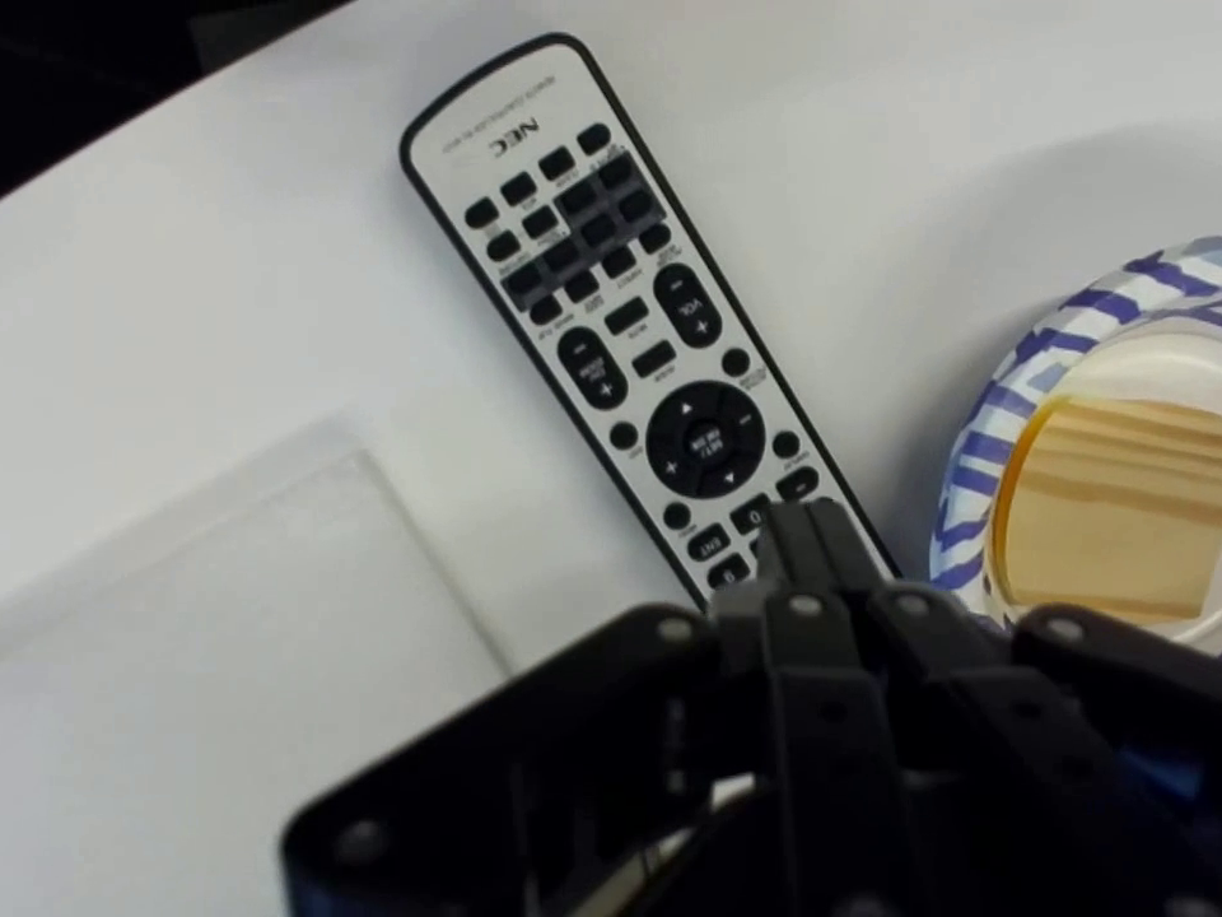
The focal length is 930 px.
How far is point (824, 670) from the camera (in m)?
0.11
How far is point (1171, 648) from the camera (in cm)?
11.8
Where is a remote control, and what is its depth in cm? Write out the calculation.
Location: (530, 167)
Edges: (559, 397), (732, 293)
Span in pixels = √((732 − 559)² + (397 − 293)²) = 202 px
Actual span ≈ 4.9 cm
Distance = focal length × actual span / span in pixels = 930 × 4.9 / 202 = 22.6 cm
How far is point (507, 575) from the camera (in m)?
0.25
